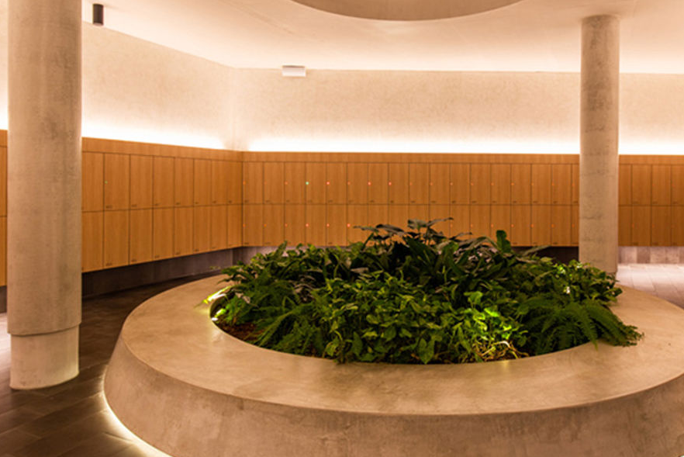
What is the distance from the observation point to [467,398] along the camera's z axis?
9.50ft

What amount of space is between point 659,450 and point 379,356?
172 centimetres

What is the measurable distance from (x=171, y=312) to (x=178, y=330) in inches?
26.6

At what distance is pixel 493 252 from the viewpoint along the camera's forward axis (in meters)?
5.33

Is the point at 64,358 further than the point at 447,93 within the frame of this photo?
No

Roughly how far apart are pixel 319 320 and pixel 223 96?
8.84 meters

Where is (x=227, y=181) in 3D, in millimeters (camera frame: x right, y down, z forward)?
(-2332, -979, 11144)

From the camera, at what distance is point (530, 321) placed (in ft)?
13.1

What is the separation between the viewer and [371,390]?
3.07 meters

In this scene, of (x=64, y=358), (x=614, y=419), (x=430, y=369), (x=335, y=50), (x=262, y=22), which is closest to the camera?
(x=614, y=419)

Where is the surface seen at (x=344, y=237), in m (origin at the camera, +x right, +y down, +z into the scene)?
(0.07, 0.18, 11.38)

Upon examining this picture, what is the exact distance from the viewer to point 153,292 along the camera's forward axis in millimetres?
8991

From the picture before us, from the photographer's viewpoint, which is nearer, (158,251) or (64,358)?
(64,358)

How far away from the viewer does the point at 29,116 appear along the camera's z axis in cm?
440

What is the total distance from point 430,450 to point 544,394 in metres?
0.72

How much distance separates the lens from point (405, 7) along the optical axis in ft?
26.5

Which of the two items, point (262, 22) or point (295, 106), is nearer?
point (262, 22)

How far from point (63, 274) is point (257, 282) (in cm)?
163

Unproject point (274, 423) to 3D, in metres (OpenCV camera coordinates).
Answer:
(-0.35, 1.04, 2.90)

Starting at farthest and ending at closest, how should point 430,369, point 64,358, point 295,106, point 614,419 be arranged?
point 295,106 → point 64,358 → point 430,369 → point 614,419

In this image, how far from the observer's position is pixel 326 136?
12074 mm

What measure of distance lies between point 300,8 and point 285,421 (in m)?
6.47

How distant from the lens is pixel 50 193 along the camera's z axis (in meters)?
4.51
